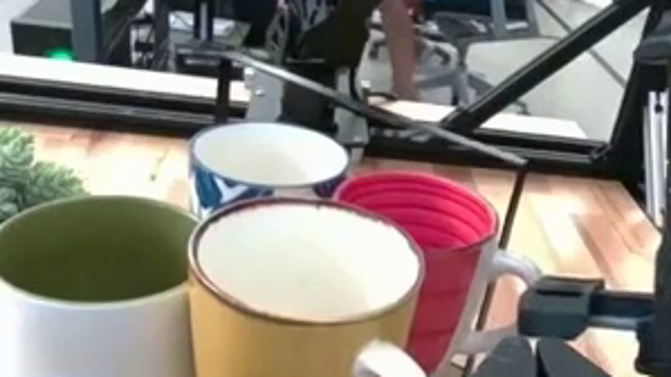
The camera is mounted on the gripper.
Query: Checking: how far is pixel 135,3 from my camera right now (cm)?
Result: ~251.4 cm
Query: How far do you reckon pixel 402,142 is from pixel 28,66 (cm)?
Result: ~42.2 cm
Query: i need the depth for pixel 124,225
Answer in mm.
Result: ~385 mm
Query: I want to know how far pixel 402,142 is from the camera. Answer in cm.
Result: ~78.7 cm
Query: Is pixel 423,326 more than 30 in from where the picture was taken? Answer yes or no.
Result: No
